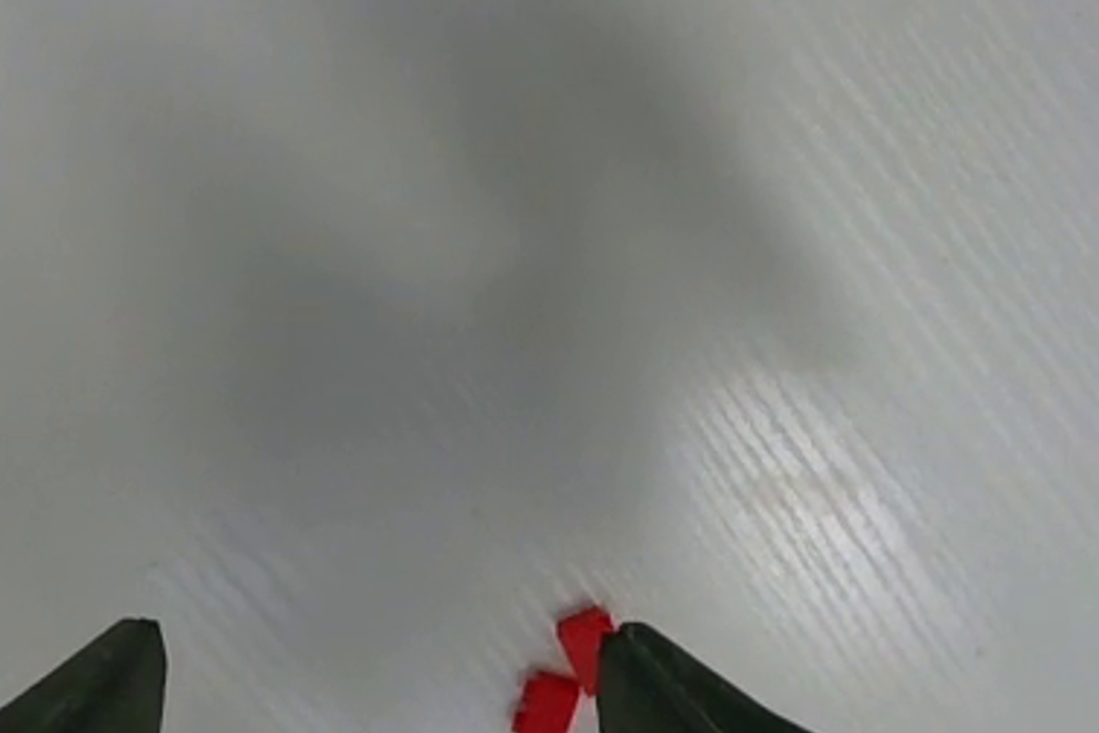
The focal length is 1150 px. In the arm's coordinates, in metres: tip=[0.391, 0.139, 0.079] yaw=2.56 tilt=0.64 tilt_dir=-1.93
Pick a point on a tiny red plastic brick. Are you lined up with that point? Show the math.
Tiny red plastic brick: pixel (548, 696)
Spot straight below the gripper: (456, 476)
Offset right in the picture ≈ 0.020 m
Offset up in the picture ≈ -0.047 m
Picture right, in the arm's axes = (cos(yaw), sin(yaw)) = (cos(2.56), sin(2.56)) = (-0.836, 0.549)
Picture up, in the arm's axes = (-sin(yaw), cos(yaw)) = (-0.549, -0.836)
Move = offset right × picture right + offset up × picture up = 0.020 × (-0.836, 0.549) + (-0.047) × (-0.549, -0.836) = (0.009, 0.050) m
Target = tip + move = (0.391, 0.139) + (0.009, 0.050) = (0.400, 0.189) m
Length of the move = √(0.009² + 0.050²) = 0.051 m
Lined up (within 0.02 m)? 0.051 ≥ 0.02, so no
